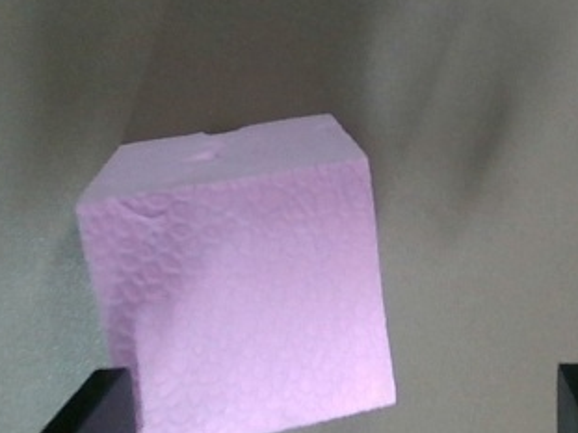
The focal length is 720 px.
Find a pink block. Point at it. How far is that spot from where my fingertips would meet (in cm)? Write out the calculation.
Where the fingertips would meet: at (347, 374), depth: about 16.4 cm
Pink block: at (231, 244), depth: about 14.9 cm
Forward = object depth - fingertip depth = 14.9 - 16.4 = -1.5 cm
Right of the fingertips: about -2.3 cm
Down from the fingertips: about -3.2 cm
Total distance = sqrt(forward^2 + right^2 + down^2) = sqrt((-1.5)^2 + (-2.3)^2 + (-3.2)^2) = 4.2 cm
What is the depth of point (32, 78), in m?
0.19
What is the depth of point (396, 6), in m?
0.21
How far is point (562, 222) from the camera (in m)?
0.23
